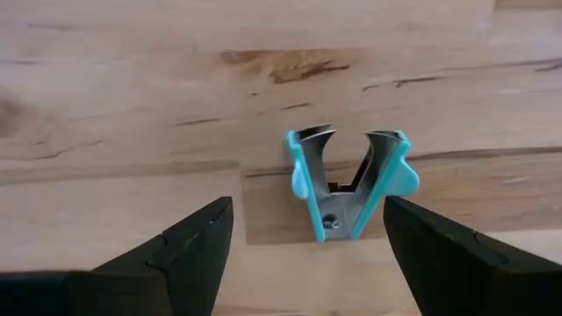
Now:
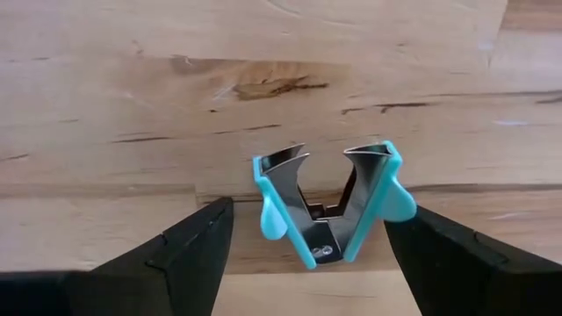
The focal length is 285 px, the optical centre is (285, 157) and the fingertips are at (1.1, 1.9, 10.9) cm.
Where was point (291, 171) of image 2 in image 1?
[317, 148]
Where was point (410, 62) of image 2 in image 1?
[419, 43]
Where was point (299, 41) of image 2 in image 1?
[324, 31]
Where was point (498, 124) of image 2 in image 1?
[501, 92]
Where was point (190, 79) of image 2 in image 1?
[235, 68]
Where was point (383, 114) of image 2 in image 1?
[398, 89]
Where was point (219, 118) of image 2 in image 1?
[259, 100]
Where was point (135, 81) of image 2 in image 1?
[190, 73]
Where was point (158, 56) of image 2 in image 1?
[209, 51]
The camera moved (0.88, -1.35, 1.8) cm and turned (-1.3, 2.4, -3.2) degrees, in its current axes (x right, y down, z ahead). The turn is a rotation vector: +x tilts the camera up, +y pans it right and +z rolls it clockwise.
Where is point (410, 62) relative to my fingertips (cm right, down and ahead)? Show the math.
Same point in image 1: (419, 43)
Lens distortion: small
With the camera's turn undone = (419, 43) rotated by (1.3, -2.4, 3.2) degrees = (412, 45)
Disparity in y = 45 − 62 = -17 px
Pixels from centre = 45 − 157 = -112 px
Depth = (focal length × move down − pixels from centre × move ahead) ÷ disparity = (285 × (-1.35) − (-112) × 1.8) ÷ (-17) = (-384.75 − (-201.6)) ÷ (-17) = -183.15 ÷ (-17) = 10.8 cm
Right of the camera = (x − centre x) × depth ÷ focal length = (410 − 285) × 10.8 ÷ 285 = 4.7 cm
Down from the camera = (y − centre y) × depth ÷ focal length = (62 − 157) × 10.8 ÷ 285 = -3.6 cm
Offset = (right, down, depth) − fingertips = (4.7, -3.6, 10.8) − (1.1, 1.9, 10.9) = (3.6, -5.5, -0.1) cm
If I closed now, would that point be between the fingertips? no
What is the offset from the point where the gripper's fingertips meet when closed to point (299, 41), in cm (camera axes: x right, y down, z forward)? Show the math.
Same point in image 1: (324, 31)
Lens distortion: small
With the camera's turn undone = (324, 31) rotated by (1.3, -2.4, 3.2) degrees = (319, 26)
Disparity in x = 319 − 299 = 20 px
Pixels from centre = 319 − 285 = 34 px
Depth = (focal length × move right − pixels from centre × move ahead) ÷ disparity = (285 × 0.88 − 34 × 1.8) ÷ 20 = (250.8 − 61.2) ÷ 20 = 189.6 ÷ 20 = 9.5 cm
Right of the camera = (x − centre x) × depth ÷ focal length = (299 − 285) × 9.5 ÷ 285 = 0.5 cm
Down from the camera = (y − centre y) × depth ÷ focal length = (41 − 157) × 9.5 ÷ 285 = -3.9 cm
Offset = (right, down, depth) − fingertips = (0.5, -3.9, 9.5) − (1.1, 1.9, 10.9) = (-0.6, -5.8, -1.4) cm
If I closed now, would that point be between the fingertips? no
